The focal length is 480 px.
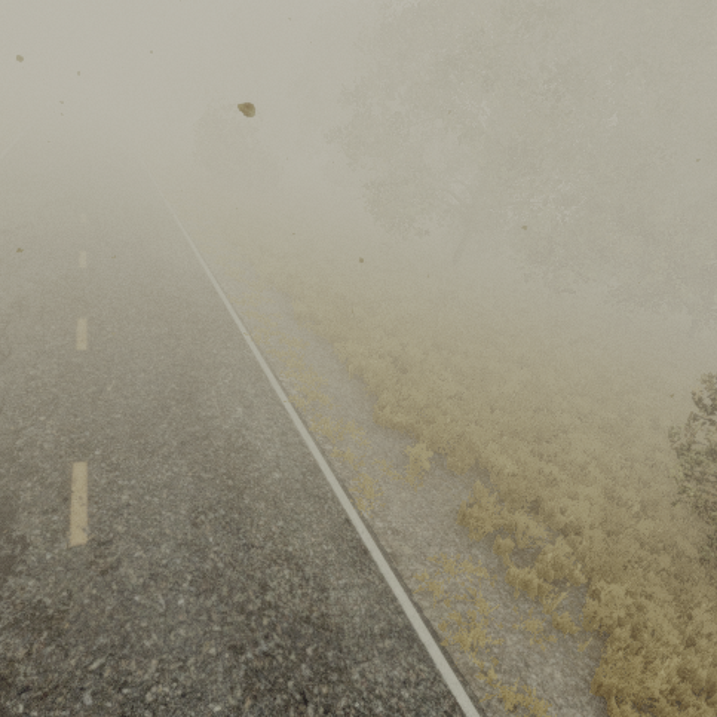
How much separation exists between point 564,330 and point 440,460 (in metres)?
14.3

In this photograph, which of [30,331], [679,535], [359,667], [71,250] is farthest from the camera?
[71,250]

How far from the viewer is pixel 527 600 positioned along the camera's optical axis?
690cm

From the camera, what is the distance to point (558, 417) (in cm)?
1235

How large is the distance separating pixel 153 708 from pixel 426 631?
309cm

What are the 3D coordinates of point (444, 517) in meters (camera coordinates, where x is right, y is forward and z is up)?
(1.47, 8.08, -2.69)

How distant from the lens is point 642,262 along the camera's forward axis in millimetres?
24681

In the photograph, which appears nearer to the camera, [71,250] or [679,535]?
[679,535]

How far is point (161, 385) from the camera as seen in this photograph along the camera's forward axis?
904 centimetres

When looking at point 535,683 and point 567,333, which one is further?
point 567,333

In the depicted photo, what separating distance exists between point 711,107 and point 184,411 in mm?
25057

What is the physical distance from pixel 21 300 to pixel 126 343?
2.85 metres

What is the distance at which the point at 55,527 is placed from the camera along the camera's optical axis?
5.75m

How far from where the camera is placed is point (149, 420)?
8.00 meters

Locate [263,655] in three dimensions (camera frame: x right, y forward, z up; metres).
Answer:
(-0.99, 5.03, -3.11)

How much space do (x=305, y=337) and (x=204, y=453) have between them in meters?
6.28

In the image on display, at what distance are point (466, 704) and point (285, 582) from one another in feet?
7.89

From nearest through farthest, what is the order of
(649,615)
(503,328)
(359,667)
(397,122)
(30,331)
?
1. (359,667)
2. (649,615)
3. (30,331)
4. (503,328)
5. (397,122)

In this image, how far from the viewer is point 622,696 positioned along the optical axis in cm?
570

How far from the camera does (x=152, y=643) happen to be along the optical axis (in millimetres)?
4846

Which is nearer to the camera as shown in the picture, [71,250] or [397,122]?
[71,250]

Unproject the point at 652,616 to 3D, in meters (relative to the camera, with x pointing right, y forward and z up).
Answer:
(4.05, 6.54, -3.56)

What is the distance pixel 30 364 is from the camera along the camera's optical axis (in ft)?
28.2
